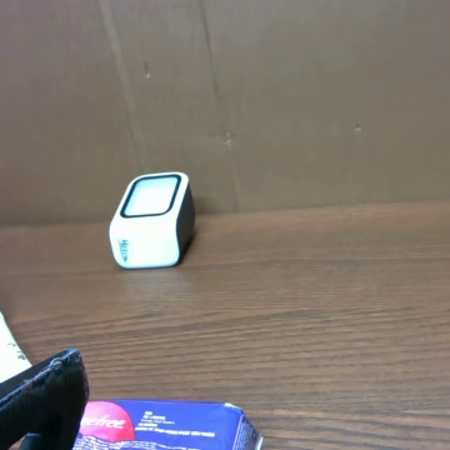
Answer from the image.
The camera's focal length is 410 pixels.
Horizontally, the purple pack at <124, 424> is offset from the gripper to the left.
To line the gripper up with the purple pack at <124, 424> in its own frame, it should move 3.6 in to the left and 5.3 in down.
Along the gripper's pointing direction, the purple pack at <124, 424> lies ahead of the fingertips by 3.7 in.
